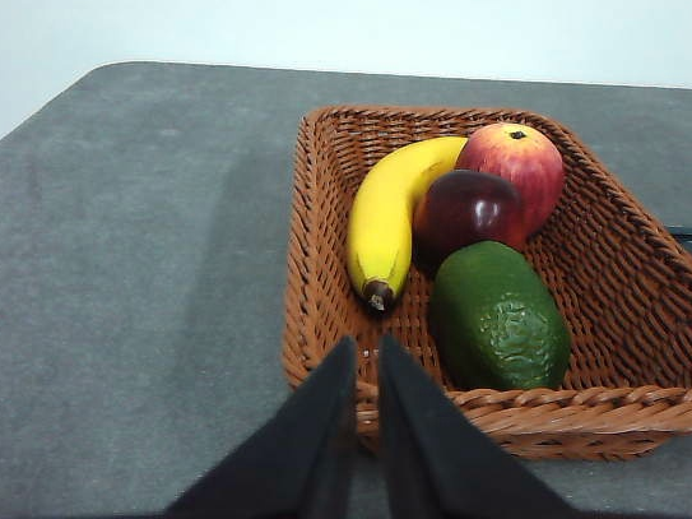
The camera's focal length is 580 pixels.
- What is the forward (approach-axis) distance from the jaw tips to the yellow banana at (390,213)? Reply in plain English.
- The forward offset of the yellow banana at (390,213) from the gripper's fingertips along the gripper's pointing direction is 205 mm.
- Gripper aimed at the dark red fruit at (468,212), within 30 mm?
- No.
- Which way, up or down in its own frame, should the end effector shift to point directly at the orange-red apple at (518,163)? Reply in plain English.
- To aim directly at the orange-red apple at (518,163), the end effector must shift, in its own frame, down.
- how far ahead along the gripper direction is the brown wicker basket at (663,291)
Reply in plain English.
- Only counting the approach direction, the brown wicker basket at (663,291) is forward of the fingertip plane by 145 mm.
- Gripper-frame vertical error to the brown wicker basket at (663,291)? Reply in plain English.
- The up/down offset of the brown wicker basket at (663,291) from the tool axis, in gripper coordinates, is 63 mm down.
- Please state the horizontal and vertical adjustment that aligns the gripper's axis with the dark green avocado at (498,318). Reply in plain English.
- To center the dark green avocado at (498,318) on the tool axis, the gripper moves 54 mm right and 56 mm down.
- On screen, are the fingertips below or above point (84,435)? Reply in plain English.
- The fingertips appear above point (84,435) in the picture.
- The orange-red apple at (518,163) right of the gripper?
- Yes.
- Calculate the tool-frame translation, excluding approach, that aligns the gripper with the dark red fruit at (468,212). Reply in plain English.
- The alignment correction needed for the dark red fruit at (468,212) in the gripper's own frame is 53 mm right and 38 mm down.
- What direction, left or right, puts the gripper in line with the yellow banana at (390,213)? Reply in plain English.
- To grasp the yellow banana at (390,213), the jaws have to slide right.
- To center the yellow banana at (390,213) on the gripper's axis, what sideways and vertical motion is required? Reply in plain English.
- The sideways and vertical offset from the gripper's axis to the yellow banana at (390,213) is 12 mm right and 45 mm down.
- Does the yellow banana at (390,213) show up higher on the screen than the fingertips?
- Yes.
